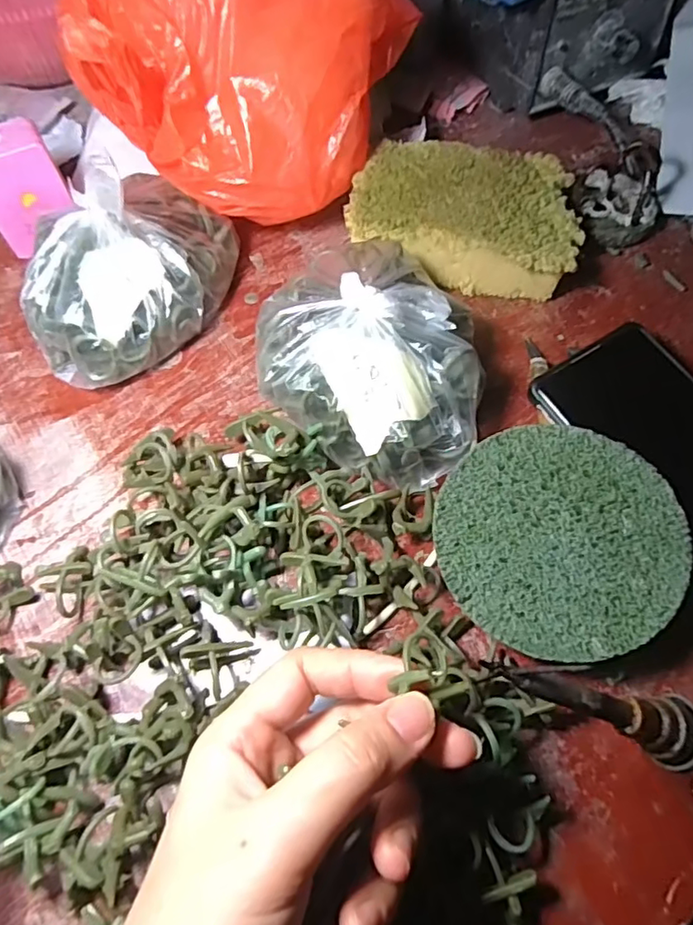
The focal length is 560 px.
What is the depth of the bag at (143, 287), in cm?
33.1
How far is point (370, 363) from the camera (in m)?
0.267
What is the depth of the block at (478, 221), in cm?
36.4
